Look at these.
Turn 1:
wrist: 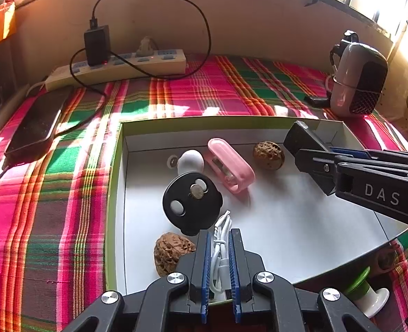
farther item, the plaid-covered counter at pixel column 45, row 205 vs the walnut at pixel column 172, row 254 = plaid-covered counter
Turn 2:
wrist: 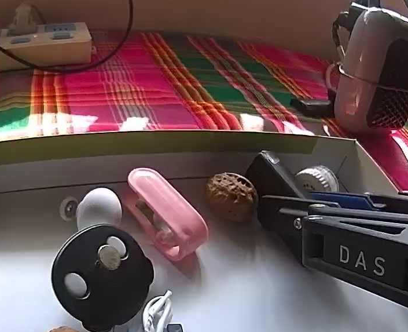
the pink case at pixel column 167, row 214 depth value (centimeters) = 16.0
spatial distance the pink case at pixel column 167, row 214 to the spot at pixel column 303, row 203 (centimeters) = 6.8
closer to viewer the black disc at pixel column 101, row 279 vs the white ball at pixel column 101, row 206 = black disc
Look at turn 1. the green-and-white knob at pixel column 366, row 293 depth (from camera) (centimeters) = 9.3
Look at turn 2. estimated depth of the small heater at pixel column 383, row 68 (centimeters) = 29.3
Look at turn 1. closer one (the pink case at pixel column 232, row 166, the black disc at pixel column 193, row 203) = black disc
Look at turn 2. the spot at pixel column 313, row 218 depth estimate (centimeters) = 13.3
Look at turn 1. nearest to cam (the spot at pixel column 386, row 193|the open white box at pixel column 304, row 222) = spot at pixel column 386, row 193
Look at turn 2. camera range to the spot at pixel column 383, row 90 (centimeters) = 30.6
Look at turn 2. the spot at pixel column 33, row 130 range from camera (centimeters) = 22.3
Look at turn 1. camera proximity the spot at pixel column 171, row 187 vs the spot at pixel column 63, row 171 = spot at pixel column 171, row 187
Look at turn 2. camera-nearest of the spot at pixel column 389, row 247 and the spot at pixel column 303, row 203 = spot at pixel column 389, row 247
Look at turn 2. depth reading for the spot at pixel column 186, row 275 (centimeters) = 16.3
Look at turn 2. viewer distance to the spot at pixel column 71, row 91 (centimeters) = 28.2
